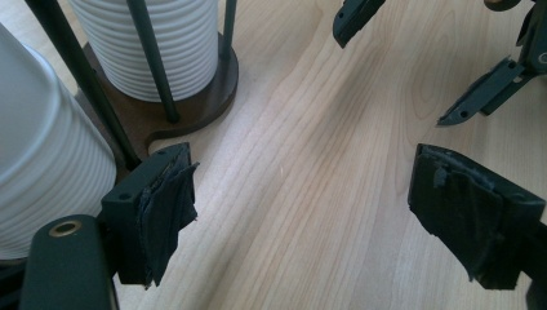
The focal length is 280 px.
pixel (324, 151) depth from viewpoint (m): 0.20
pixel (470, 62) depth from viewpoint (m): 0.28
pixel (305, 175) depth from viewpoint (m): 0.19
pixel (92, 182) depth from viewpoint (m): 0.13
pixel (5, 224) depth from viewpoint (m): 0.10
